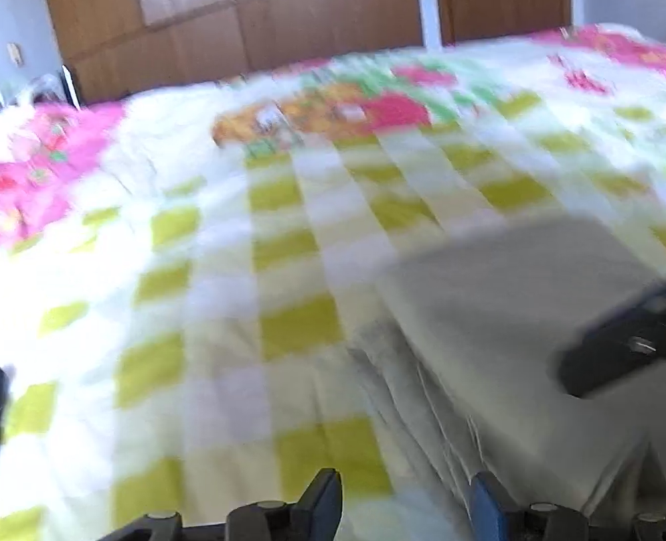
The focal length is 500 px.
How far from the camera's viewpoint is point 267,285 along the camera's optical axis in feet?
1.26

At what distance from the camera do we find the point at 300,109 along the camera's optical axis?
0.82m

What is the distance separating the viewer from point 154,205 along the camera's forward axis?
1.846ft

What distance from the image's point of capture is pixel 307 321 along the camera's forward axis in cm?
33.8

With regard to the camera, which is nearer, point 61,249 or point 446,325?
point 446,325

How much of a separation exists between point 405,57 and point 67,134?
2.581 feet

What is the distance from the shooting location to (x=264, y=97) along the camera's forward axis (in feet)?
3.14

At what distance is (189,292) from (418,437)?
9.37 inches

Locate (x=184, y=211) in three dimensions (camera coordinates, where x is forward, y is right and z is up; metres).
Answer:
(0.536, -0.164, 0.069)

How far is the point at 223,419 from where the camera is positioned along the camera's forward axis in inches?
10.96

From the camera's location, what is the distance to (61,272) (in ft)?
1.51

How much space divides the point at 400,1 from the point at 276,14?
1.881 feet

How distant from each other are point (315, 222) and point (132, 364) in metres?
0.20

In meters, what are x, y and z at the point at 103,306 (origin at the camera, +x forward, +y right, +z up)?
(0.417, -0.207, -0.024)

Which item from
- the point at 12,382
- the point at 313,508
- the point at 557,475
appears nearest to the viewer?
the point at 313,508

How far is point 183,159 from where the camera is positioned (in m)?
0.75

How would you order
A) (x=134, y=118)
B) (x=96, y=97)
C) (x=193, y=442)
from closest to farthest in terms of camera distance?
(x=193, y=442)
(x=134, y=118)
(x=96, y=97)

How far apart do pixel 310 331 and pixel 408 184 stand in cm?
22.2

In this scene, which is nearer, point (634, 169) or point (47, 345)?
point (47, 345)

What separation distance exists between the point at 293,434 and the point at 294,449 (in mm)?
11

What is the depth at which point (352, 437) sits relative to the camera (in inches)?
9.92

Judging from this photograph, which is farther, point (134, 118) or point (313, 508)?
point (134, 118)

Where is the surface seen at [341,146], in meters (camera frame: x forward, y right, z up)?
(0.615, 0.008, 0.155)
